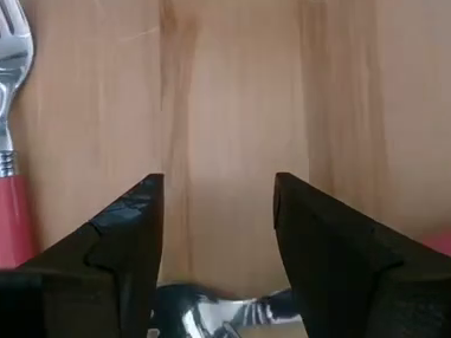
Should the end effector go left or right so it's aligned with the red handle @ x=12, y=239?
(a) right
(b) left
(b) left
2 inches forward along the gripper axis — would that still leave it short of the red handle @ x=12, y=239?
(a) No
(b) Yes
(a) No
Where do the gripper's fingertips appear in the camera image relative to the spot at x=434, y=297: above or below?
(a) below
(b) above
(b) above
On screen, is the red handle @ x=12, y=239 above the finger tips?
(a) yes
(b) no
(b) no
